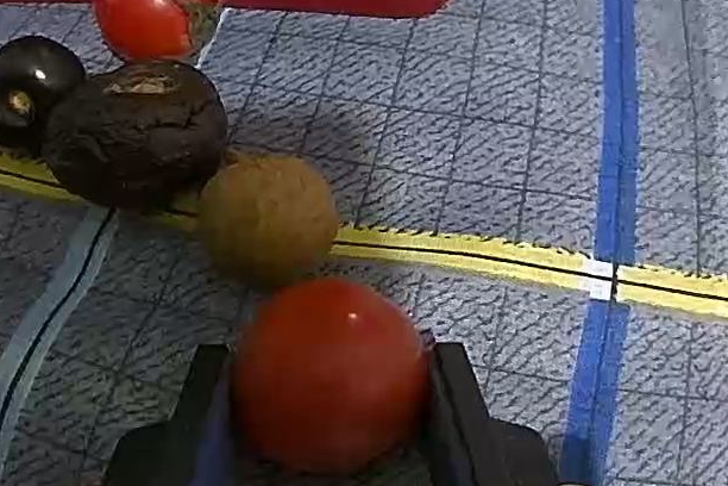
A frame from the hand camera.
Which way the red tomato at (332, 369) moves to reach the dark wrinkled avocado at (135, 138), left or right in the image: left.
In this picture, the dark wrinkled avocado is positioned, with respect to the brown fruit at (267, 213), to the left.
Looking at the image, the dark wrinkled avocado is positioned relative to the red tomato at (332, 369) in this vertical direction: up.
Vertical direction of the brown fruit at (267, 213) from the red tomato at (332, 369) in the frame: up
